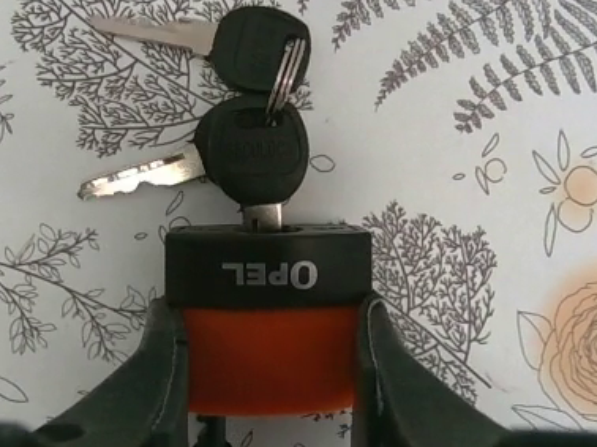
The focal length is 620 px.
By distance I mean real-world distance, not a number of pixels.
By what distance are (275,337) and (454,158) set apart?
6.7 cm

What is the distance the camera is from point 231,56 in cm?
14.9

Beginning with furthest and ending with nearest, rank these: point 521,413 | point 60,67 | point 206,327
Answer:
point 60,67, point 206,327, point 521,413

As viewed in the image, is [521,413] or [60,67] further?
[60,67]

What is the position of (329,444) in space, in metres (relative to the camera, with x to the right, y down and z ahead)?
(0.008, 0.056, 0.157)

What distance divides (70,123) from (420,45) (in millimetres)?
91

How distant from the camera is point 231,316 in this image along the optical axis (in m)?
0.132

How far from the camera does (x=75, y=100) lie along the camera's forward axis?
0.153 m

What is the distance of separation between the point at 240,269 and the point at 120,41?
68mm

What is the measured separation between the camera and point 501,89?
16.2cm

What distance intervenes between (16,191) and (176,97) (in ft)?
0.150

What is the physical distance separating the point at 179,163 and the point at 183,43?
3.0 cm

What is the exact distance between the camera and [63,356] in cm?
15.2

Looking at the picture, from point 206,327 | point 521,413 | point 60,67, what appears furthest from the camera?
point 60,67

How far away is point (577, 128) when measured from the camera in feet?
0.538

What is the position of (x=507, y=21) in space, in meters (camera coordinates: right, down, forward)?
(0.055, -0.053, 0.163)

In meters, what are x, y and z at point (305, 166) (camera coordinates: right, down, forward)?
(0.002, -0.013, 0.141)

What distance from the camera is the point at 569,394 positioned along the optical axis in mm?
163

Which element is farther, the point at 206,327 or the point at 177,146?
the point at 177,146

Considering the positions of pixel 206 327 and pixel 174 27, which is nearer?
pixel 206 327

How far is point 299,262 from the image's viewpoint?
131mm

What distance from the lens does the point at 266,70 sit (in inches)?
5.79

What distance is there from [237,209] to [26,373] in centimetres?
6.6
